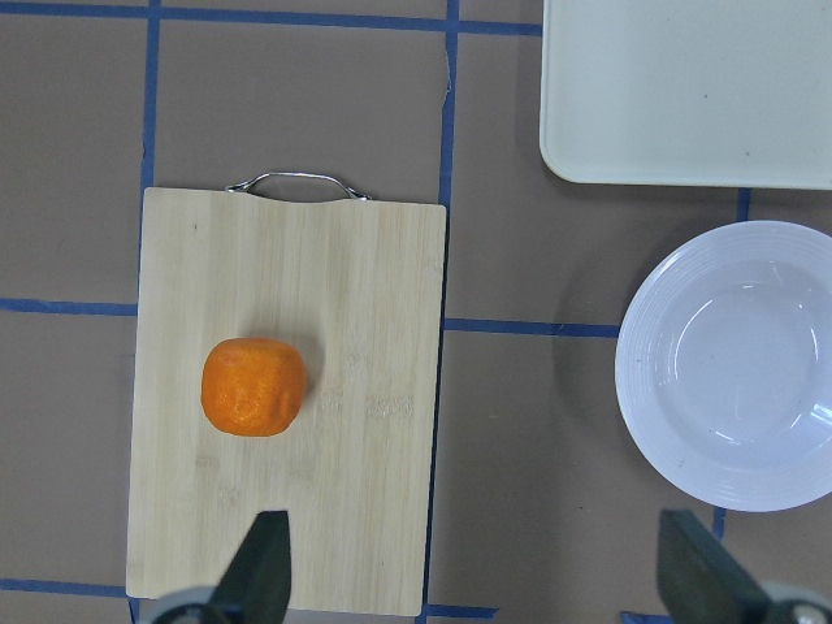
Once the photo is flipped top to bottom, which side of the frame holds the orange seen at (252,376), left or right?
left
Swinging the camera right or left would put the orange seen at (252,376) closer to the centre of view. Which is it?
left
